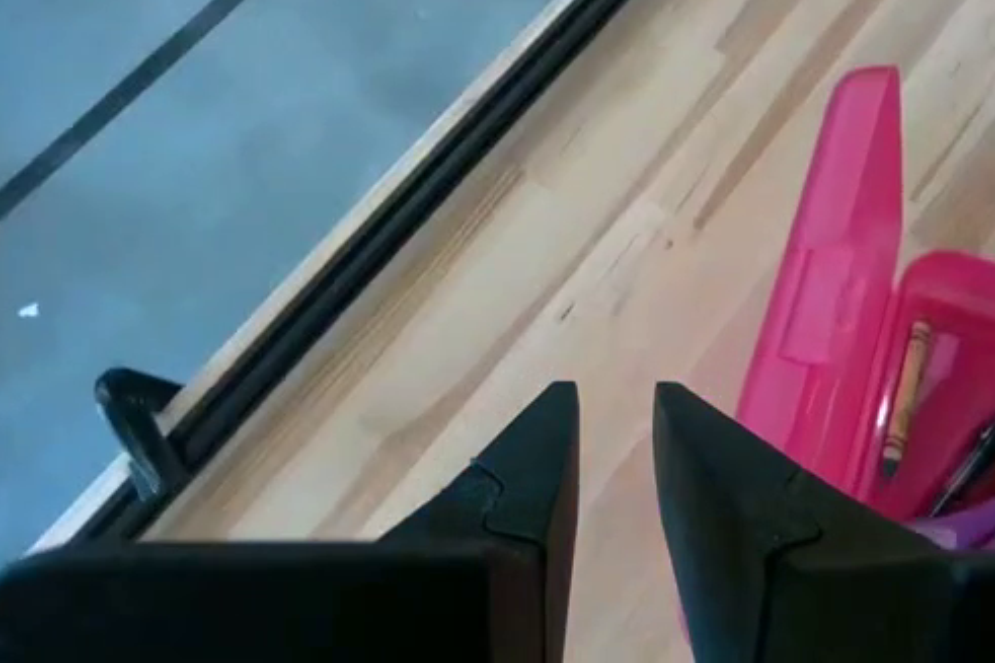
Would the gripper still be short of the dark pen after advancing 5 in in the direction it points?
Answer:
Yes
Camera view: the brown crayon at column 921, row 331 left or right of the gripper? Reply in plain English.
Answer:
The side of the gripper that the brown crayon is on is the right.
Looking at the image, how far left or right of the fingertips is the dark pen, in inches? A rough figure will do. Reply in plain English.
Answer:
I need to move sideways to line up with the dark pen, and the move is 8 in right.
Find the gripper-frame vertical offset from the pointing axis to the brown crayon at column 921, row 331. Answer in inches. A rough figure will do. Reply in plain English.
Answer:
The up/down offset of the brown crayon at column 921, row 331 from the tool axis, in the tool frame, is 3 in down.
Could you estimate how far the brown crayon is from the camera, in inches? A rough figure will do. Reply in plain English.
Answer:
The scene depth at the brown crayon is 14 in.
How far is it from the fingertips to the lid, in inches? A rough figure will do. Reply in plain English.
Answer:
The Euclidean distance from the gripper fingertips to the lid is 5 in.
